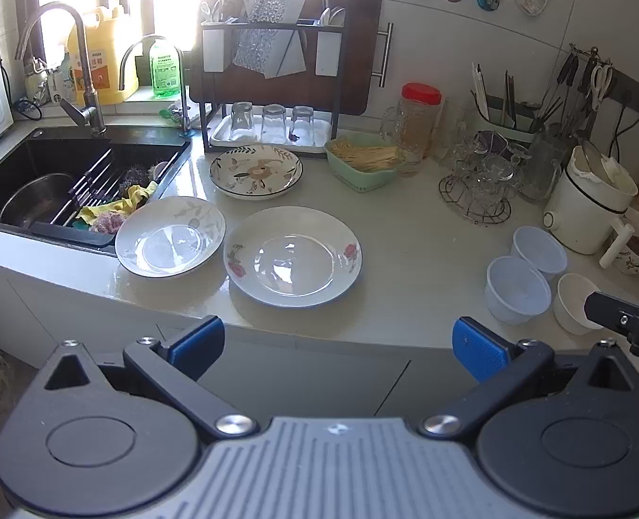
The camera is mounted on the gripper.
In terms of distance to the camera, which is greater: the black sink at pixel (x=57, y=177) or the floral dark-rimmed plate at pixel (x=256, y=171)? Probably the black sink.
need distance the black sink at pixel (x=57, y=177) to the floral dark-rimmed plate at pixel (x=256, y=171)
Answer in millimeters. Straight line: 722mm.
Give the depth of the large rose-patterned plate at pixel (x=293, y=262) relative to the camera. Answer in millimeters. I'd estimate 551mm.
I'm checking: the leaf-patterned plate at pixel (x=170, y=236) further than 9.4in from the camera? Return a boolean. true
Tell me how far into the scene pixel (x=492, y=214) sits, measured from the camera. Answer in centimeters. That's 68.1cm.
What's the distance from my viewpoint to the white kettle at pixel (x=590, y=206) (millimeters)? Somewhere near 549mm.
